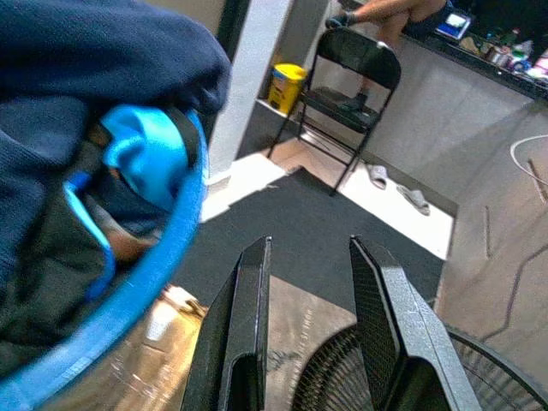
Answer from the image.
How far into the scene is the spot at pixel (81, 135), counting from the camera? 158 millimetres
I'd like the distance from the camera to the spot at pixel (361, 13). 1446 millimetres
In this image, which is closer: the spot at pixel (23, 14) or the spot at pixel (72, 98)? the spot at pixel (23, 14)
i need the depth for the spot at pixel (137, 266) 146 millimetres
What's the straight distance from the spot at pixel (361, 13) over to the spot at pixel (49, 86)? 1560 millimetres
So which is further, the spot at pixel (253, 346) or the spot at pixel (49, 86)? the spot at pixel (49, 86)
Using depth, how far is the spot at pixel (72, 98) from the spot at pixel (23, 14)? 34 millimetres
